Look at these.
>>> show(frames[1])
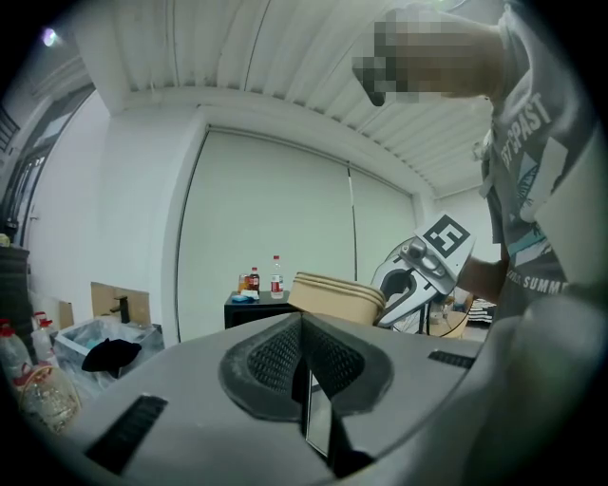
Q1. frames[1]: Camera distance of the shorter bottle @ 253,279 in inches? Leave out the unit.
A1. 29.2

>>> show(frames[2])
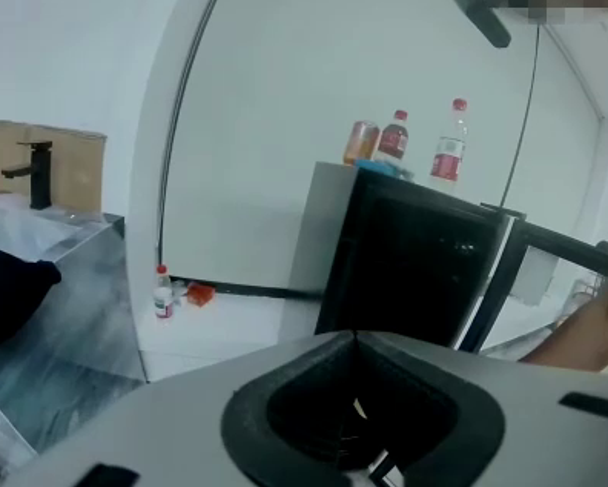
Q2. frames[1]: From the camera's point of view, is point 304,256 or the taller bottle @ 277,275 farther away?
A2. point 304,256

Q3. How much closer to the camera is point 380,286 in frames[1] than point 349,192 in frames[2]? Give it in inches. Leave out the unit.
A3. 4.0

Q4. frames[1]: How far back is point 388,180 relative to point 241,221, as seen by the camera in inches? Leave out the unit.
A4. 40.0

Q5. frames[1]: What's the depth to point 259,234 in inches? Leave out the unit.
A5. 47.8

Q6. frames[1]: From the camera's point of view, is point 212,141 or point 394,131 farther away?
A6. point 394,131

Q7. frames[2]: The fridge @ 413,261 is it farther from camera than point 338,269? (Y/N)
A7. Y

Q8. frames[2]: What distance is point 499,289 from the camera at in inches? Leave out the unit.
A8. 14.8

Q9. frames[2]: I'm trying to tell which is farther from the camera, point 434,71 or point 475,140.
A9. point 475,140

